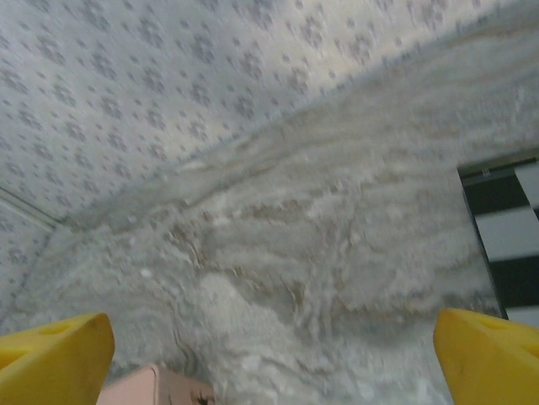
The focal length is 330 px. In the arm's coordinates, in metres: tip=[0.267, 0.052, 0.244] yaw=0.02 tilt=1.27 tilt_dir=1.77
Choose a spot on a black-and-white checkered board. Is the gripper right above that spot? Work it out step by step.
Black-and-white checkered board: at (502, 197)
Where the gripper would land: below the picture
Error right in the picture ~ 0.114 m
Error up in the picture ~ 0.153 m
Picture right, in the arm's axes = (cos(yaw), sin(yaw)) = (cos(0.02), sin(0.02)) = (1.000, 0.020)
Picture up, in the arm's axes = (-sin(yaw), cos(yaw)) = (-0.020, 1.000)
Move = error right * picture right + error up * picture up = 0.114 * (1.000, 0.020) + 0.153 * (-0.020, 1.000) = (0.111, 0.155) m
New position = tip + move = (0.267, 0.052) + (0.111, 0.155) = (0.378, 0.207) m
Distance to move = sqrt(0.111**2 + 0.155**2) = 0.191 m
Lined up (within 0.02 m)? 0.191 >= 0.02, so no
